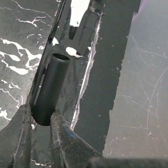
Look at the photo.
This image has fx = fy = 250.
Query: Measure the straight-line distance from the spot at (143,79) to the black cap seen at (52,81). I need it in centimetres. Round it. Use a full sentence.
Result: The vector from the spot at (143,79) to the black cap seen at (52,81) has a length of 31 cm.
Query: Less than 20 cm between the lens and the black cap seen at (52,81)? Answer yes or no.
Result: Yes
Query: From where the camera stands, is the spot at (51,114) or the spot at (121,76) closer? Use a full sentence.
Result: Comparing the spot at (51,114) with the spot at (121,76), the nearer to the camera is the spot at (51,114).
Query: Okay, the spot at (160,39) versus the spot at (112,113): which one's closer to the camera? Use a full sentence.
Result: From the camera's viewpoint, the closer of the spot at (160,39) and the spot at (112,113) is the spot at (112,113).
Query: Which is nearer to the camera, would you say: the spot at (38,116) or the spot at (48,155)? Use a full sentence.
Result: Of the spot at (48,155) and the spot at (38,116), the one nearer the lens is the spot at (38,116).
